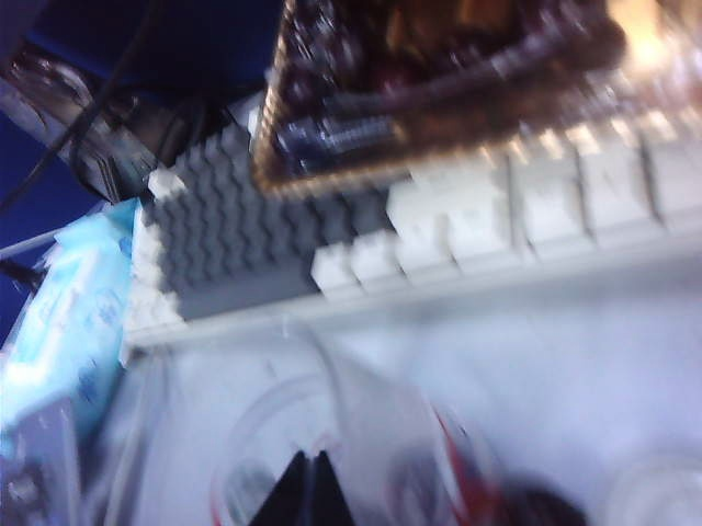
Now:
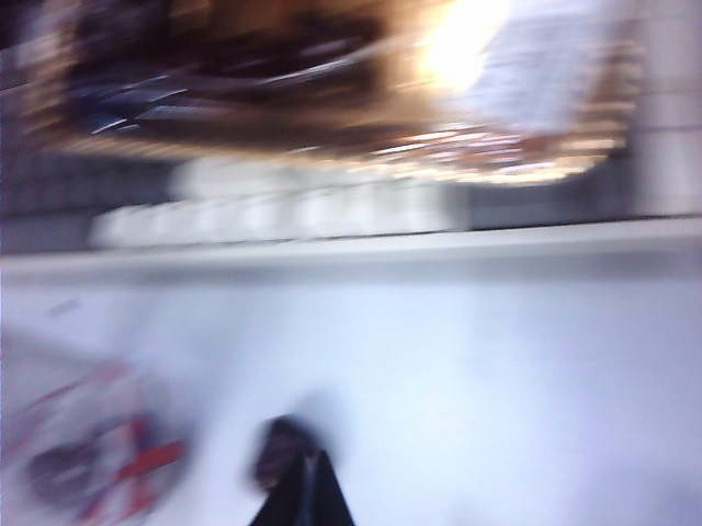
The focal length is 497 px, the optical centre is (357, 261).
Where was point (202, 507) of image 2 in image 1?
out of view
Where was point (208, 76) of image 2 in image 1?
[413, 86]
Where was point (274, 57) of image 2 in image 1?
[487, 43]
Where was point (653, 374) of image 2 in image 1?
out of view
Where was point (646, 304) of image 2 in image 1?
out of view
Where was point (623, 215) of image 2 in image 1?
out of view
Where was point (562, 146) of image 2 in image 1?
out of view
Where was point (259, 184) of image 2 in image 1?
[475, 194]
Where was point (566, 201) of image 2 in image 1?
out of view
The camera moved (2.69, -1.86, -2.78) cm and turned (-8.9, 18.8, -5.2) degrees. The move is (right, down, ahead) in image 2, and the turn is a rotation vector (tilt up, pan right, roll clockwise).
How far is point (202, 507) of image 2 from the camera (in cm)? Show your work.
Match in image 1: out of view, so can't triangulate
Estimated depth ≈ 20.7 cm
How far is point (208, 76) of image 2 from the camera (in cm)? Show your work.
Match in image 1: (413, 86)
Lens distortion: small
Corrected for the turn = (413, 86) rotated by (8.9, -18.8, 5.2) degrees = (267, -11)
Parallax in y = -11 − 76 = -87 px
Pixels from centre = -11 − 261 = -272 px
Depth = (focal length × move down − pixels from centre × move ahead) ÷ parallax = (497 × (-1.86) − (-272) × (-2.78)) ÷ (-87) = (-924.42 − 756.16) ÷ (-87) = -1680.58 ÷ (-87) = 19.3 cm
